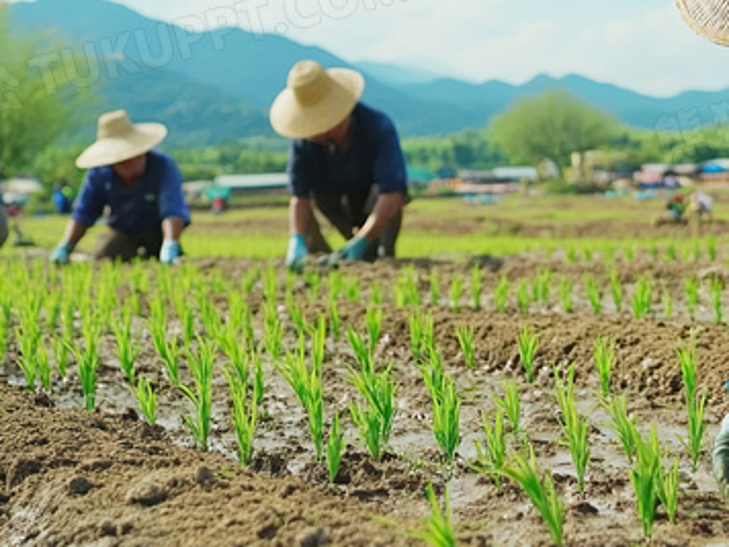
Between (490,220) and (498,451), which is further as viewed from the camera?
(490,220)

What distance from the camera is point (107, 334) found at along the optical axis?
500cm

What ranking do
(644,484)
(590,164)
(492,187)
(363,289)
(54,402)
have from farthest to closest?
(590,164)
(492,187)
(363,289)
(54,402)
(644,484)

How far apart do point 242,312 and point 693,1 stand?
8.39 ft

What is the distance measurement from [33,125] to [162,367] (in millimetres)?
32640

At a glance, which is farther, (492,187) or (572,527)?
(492,187)

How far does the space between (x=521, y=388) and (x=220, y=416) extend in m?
0.96

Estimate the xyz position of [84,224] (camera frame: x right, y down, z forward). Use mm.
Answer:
(-2058, -372, 8543)

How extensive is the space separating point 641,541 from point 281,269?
5.83m

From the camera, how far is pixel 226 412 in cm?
342

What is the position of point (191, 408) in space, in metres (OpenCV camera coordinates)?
(-0.53, 0.42, 3.52)

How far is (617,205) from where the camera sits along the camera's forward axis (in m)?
27.1

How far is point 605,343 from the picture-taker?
10.8 feet

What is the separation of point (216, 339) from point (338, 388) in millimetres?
513

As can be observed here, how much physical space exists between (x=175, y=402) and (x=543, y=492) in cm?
192

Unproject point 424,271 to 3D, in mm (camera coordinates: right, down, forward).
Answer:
(360, -12, 6512)

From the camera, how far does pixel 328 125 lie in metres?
6.89

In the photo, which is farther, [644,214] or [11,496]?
[644,214]

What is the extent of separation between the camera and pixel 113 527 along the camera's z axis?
7.17 ft

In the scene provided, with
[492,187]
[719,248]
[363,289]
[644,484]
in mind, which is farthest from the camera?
[492,187]

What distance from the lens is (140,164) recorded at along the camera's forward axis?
818cm

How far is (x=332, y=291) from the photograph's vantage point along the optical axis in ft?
17.6

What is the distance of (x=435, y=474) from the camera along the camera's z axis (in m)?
2.57
